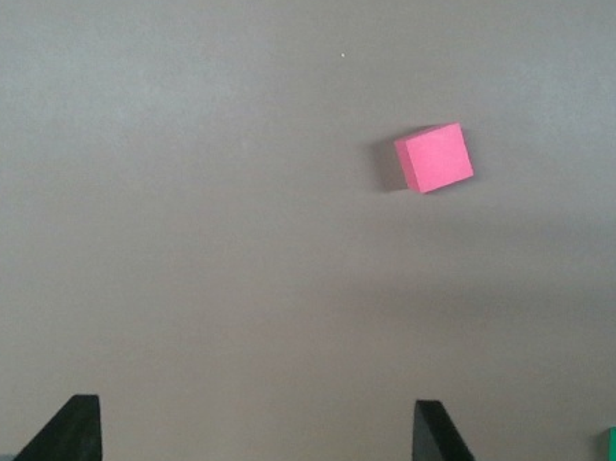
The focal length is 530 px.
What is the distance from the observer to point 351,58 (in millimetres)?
605

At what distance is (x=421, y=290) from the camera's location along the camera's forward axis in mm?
654

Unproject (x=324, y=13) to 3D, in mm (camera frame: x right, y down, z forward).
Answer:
(18, -244, 596)

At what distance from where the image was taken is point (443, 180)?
0.574 metres

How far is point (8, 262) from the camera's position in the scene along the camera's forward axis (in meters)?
0.633

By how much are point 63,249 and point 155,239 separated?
113 mm

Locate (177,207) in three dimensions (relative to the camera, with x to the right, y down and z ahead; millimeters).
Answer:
(-155, -27, 628)

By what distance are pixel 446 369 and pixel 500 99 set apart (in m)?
0.334

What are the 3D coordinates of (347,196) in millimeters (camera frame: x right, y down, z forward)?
(47, -40, 632)

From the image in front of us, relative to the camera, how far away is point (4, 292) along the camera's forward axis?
63.9cm

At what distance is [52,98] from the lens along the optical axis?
23.71 inches

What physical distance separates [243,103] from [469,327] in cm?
38.5

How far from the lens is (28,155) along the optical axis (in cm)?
61.2

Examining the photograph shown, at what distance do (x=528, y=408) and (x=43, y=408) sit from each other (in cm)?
62.0

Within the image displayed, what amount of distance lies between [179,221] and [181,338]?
0.481 feet

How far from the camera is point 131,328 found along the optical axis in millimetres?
652

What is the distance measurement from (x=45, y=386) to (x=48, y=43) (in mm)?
418

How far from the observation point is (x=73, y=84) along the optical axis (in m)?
0.600

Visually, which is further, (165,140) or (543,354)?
(543,354)

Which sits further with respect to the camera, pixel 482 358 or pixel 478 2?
pixel 482 358
